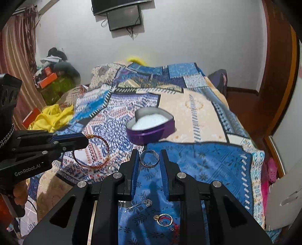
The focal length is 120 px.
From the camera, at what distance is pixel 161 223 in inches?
4.43

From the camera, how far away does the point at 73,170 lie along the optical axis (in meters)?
0.171

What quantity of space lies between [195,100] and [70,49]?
6.247 feet

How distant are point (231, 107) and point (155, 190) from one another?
1527mm

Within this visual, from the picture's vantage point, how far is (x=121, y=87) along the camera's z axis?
16.10 inches

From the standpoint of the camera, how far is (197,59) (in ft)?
4.050

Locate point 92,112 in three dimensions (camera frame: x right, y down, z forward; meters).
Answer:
(-0.165, -0.038, 0.325)

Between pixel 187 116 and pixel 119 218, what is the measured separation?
0.260 m

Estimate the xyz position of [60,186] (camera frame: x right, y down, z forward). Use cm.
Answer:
(-15.5, 11.1, 14.3)

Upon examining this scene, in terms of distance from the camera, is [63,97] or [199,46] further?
[199,46]

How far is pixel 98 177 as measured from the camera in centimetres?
17.6

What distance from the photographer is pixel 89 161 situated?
0.639 feet

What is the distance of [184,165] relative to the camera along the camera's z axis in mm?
173

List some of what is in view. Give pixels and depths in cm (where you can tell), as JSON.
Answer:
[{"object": "chain", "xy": [175, 229]}, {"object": "bracelet", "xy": [92, 153]}, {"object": "patterned bedspread", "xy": [198, 113], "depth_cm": 28.0}, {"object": "white cabinet", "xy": [289, 188]}, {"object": "silver bangle", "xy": [149, 158]}, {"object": "small silver pendant", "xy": [147, 203], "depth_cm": 13.8}]

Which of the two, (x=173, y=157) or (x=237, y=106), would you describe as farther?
(x=237, y=106)

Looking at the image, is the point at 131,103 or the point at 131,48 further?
the point at 131,48

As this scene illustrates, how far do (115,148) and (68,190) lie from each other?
0.429ft

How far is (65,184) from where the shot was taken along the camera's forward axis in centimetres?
14.8
